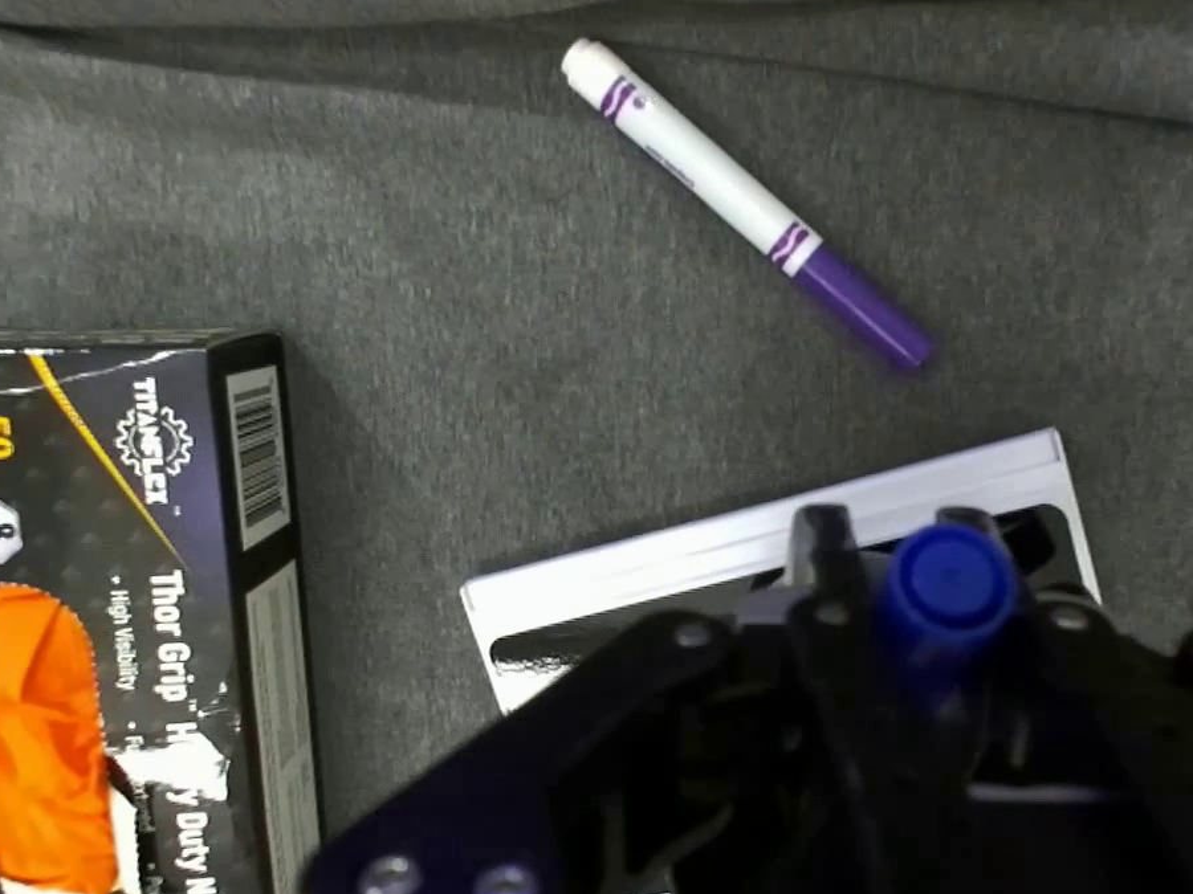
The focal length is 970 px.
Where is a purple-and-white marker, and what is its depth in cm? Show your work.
Position in the image: (728, 188)
Endpoints: (569, 49), (924, 363)
Size in pixels = √((924 − 569)² + (363 − 49)²) = 474 px
Physical size ≈ 13.7 cm
Distance from the camera = focal length × physical size / size in pixels = 970 × 13.7 / 474 = 28.0 cm
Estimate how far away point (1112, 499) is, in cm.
28.9
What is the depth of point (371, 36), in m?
0.30
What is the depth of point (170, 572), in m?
0.29
